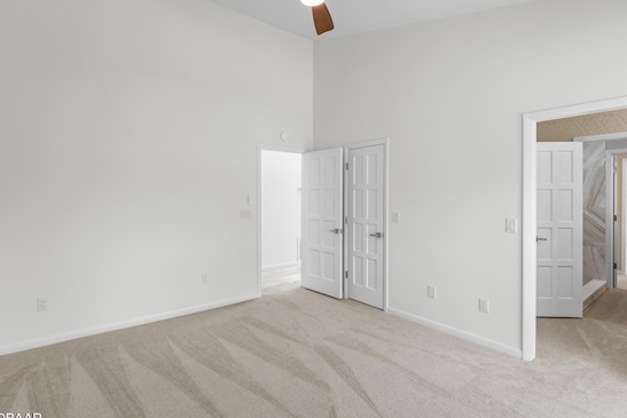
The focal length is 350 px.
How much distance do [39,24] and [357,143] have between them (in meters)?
3.49

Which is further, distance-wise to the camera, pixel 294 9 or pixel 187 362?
pixel 294 9

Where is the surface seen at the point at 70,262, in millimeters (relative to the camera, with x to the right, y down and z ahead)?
(-2342, 514, 3413)

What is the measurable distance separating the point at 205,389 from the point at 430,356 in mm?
1868

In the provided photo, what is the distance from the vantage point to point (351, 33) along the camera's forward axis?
14.8 ft

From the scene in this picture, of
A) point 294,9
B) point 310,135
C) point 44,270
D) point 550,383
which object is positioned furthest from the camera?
point 310,135

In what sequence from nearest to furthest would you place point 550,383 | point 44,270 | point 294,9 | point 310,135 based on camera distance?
point 550,383 → point 44,270 → point 294,9 → point 310,135

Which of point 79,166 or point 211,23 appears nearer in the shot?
point 79,166

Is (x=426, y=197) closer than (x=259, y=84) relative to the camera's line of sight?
Yes

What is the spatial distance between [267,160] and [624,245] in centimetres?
645

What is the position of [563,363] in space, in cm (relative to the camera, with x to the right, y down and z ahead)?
(210, 130, 297)

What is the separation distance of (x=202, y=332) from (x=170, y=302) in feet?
2.26

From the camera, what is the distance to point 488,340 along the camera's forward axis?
3.30 m

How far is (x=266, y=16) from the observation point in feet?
14.4

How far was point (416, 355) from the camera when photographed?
311cm

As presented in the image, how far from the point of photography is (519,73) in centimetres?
301

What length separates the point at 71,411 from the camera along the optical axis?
7.63 ft

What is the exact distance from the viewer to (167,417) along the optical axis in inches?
89.4

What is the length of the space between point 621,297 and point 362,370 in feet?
14.6

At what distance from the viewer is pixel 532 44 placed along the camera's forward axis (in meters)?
2.93

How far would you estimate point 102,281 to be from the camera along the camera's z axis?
3599 mm

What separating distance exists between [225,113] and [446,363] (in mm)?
3627

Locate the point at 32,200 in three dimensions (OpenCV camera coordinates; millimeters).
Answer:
(-2553, -78, 3201)
